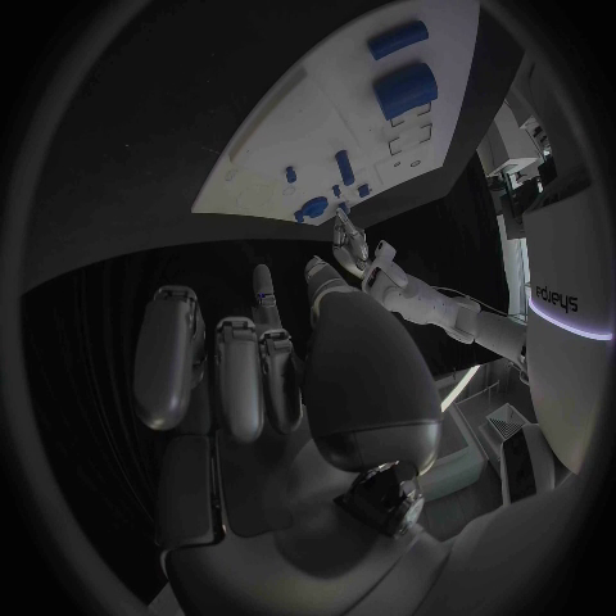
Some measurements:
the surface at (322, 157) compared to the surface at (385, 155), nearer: the surface at (322, 157)
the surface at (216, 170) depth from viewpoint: 16.8 centimetres
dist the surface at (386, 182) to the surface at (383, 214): 33.0 centimetres
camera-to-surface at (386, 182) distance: 33.6 centimetres
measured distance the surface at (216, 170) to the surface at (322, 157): 13.7 centimetres
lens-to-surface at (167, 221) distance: 21.1 centimetres
